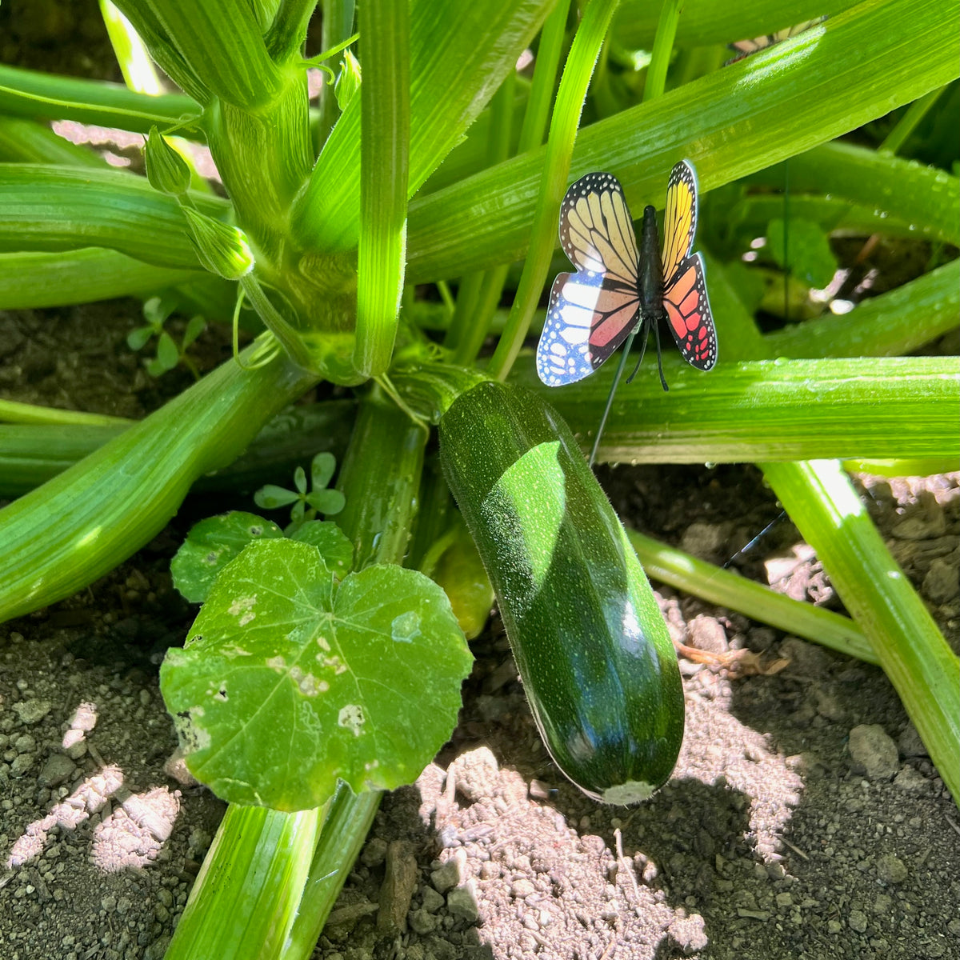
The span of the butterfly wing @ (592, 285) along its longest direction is 84 millimeters.
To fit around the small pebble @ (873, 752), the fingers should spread 21 millimeters.
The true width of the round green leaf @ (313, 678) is 113 millimeters.
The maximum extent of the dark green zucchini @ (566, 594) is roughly 179 millimeters.
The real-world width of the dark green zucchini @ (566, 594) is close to 59 millimeters.
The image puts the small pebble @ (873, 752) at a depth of 691 millimeters.
